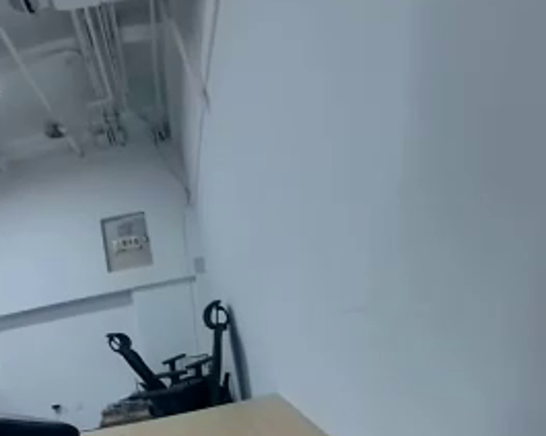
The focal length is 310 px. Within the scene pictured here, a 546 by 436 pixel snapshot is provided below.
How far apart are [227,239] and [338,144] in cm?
106.0

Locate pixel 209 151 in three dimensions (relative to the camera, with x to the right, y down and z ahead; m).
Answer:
(-0.322, -0.355, 1.668)

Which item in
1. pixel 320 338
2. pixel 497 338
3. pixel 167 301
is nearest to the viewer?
pixel 497 338

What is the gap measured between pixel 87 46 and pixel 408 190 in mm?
2404

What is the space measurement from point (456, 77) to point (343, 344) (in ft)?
1.442

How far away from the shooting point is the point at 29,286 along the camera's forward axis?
243.7 centimetres

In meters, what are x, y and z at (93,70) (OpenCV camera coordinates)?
(-1.262, -1.176, 2.164)

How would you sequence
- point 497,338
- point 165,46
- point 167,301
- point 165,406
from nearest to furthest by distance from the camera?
point 497,338
point 165,406
point 165,46
point 167,301

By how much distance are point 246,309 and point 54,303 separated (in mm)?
2282

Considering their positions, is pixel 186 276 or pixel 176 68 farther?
pixel 186 276

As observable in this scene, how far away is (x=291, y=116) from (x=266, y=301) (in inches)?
22.86

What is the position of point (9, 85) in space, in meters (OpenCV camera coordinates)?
(-1.996, -1.229, 2.065)

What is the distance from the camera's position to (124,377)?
2.494 metres

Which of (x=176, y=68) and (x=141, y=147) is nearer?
(x=176, y=68)

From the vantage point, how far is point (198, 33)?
1.497 metres

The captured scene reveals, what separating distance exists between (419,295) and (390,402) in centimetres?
17.6

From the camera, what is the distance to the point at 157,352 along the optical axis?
102.07 inches

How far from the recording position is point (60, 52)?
6.440 feet

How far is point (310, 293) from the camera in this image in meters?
0.665

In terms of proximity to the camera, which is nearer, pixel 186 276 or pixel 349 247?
pixel 349 247

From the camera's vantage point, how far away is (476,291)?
0.282 m

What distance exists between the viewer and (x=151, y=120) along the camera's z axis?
9.561 feet

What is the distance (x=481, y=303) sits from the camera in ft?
0.906
